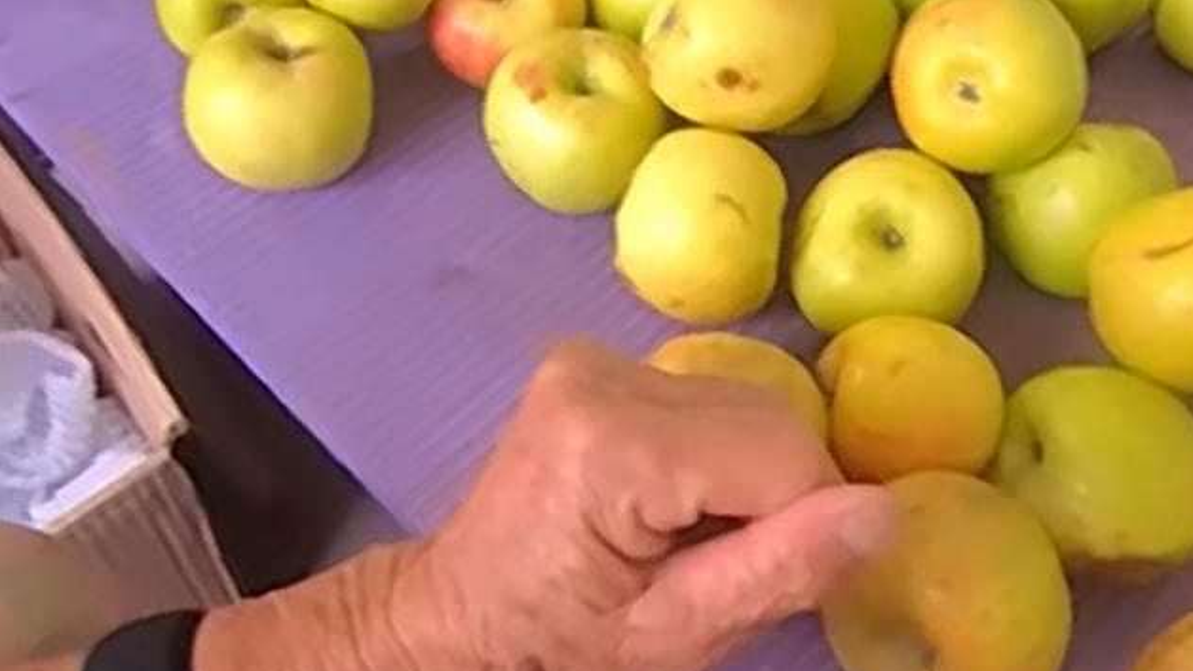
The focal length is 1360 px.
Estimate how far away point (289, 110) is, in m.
0.459
